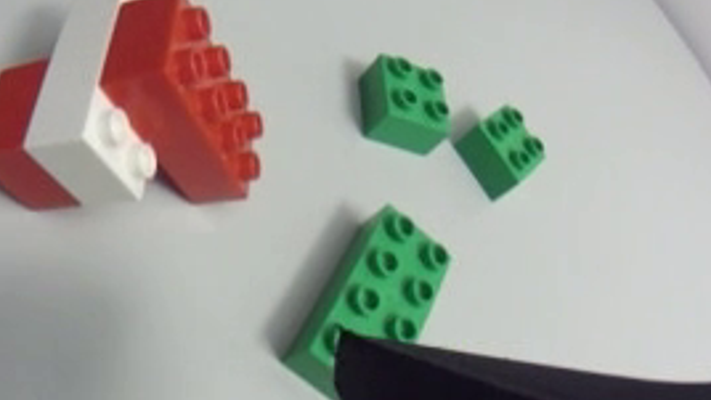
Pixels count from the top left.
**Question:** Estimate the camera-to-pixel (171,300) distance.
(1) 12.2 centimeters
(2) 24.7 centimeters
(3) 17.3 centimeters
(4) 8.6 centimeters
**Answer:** 3

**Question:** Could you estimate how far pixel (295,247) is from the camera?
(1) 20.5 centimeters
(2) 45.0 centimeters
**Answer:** 1

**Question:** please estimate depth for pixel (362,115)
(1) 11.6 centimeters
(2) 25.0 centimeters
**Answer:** 2

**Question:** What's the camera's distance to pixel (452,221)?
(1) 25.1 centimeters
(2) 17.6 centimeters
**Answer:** 1

